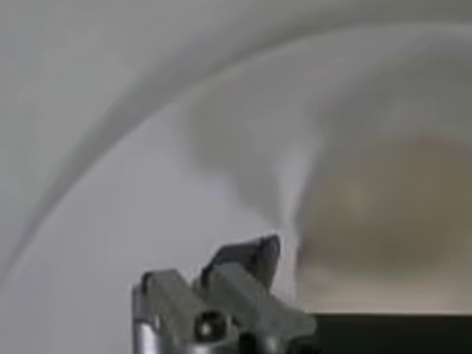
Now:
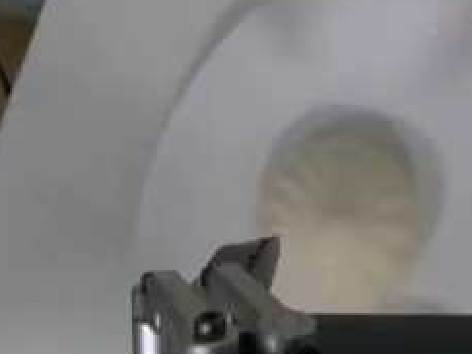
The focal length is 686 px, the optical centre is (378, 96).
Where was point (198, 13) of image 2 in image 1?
[20, 179]
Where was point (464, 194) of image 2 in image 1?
out of view
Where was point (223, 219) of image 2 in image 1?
out of view
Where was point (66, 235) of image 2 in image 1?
out of view
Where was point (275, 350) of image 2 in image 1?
on the gripper
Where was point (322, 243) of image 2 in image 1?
out of view
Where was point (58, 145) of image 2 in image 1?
out of view
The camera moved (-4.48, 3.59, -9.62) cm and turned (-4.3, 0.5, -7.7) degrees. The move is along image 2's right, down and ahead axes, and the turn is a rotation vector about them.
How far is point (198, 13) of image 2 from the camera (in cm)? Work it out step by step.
Match in image 1: (20, 179)
Lens distortion: small
With the camera's turn undone = (20, 179) rotated by (4.3, -0.5, 7.7) degrees = (9, 79)
Parallax in x = 9 − 198 = -189 px
Pixels from centre = 9 − 378 = -369 px
Depth = (focal length × move right − pixels from centre × move ahead) / parallax = (686 × (-4.48) − (-369) × (-9.62)) / (-189) = (-3073.28 − 3549.78) / (-189) = -6623.06 / (-189) = 35.0 cm
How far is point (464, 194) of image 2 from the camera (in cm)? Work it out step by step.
Match in image 1: out of view, so can't triangulate
Depth by eye ≈ 34.1 cm
